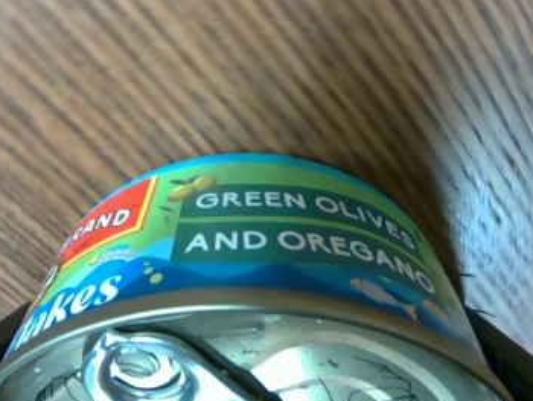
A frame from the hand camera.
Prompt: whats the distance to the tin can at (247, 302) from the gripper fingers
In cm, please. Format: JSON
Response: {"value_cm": 4.3}

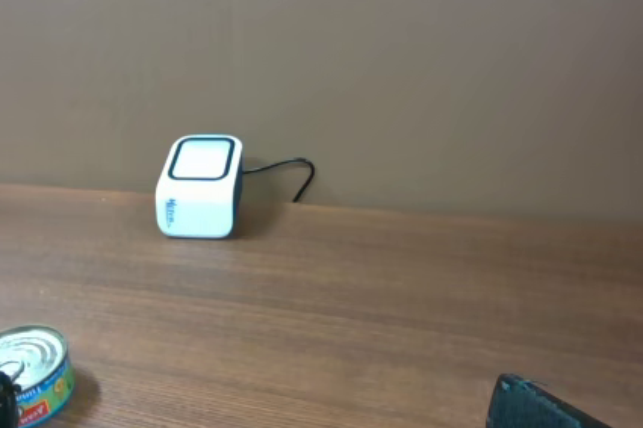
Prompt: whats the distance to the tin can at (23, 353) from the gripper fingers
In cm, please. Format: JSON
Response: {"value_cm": 30.4}

